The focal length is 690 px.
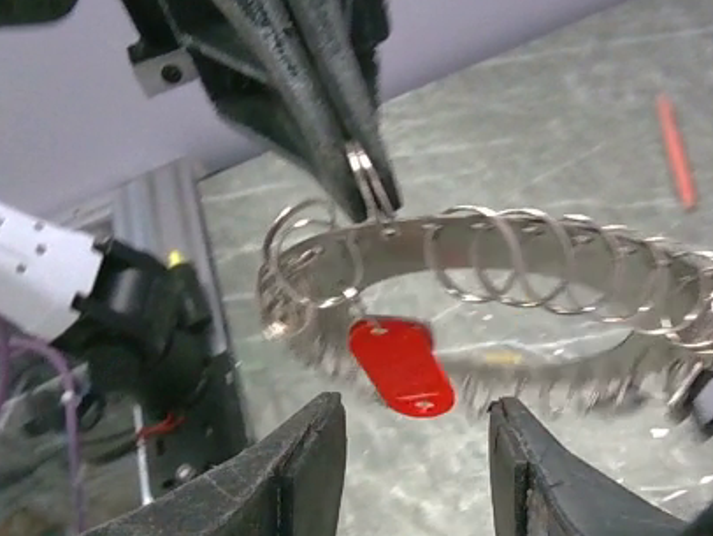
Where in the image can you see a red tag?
(401, 368)

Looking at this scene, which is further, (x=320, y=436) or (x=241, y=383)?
(x=241, y=383)

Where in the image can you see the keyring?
(536, 278)

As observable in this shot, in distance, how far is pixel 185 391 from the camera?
0.57 m

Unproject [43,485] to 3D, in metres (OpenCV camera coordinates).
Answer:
(-0.471, 0.330, 1.079)

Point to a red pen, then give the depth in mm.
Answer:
[678, 155], 598 mm

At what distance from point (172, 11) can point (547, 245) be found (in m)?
0.12

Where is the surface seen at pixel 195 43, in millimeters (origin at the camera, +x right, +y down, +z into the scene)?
(-43, -61, 199)

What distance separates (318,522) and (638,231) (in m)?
0.52

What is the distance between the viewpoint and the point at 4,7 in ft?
0.91

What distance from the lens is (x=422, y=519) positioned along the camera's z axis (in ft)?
1.55

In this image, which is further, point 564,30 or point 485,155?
point 564,30

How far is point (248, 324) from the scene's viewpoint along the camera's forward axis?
63.4 centimetres

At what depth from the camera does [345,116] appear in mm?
159

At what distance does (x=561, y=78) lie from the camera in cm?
71.0

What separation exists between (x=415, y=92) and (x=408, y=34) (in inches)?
2.39

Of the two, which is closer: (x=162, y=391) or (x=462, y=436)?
(x=462, y=436)

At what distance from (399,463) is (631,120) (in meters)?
0.39

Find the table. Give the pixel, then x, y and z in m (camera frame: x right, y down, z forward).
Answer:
(571, 101), at (0.216, -0.167, 0.685)

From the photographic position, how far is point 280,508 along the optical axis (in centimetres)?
9.9

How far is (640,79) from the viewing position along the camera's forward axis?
67.4cm
